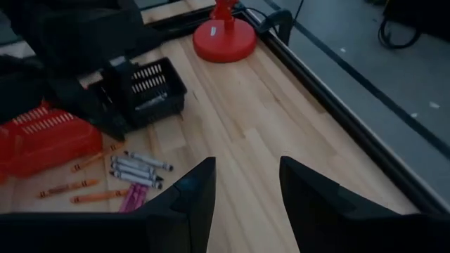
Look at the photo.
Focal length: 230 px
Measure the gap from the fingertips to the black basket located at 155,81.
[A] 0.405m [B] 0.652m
A
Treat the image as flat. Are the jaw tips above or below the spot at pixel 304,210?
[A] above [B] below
A
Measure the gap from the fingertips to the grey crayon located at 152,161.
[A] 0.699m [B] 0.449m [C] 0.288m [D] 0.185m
C
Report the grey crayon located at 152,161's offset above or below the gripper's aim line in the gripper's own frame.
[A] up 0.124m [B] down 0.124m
B
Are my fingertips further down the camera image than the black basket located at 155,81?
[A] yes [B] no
A
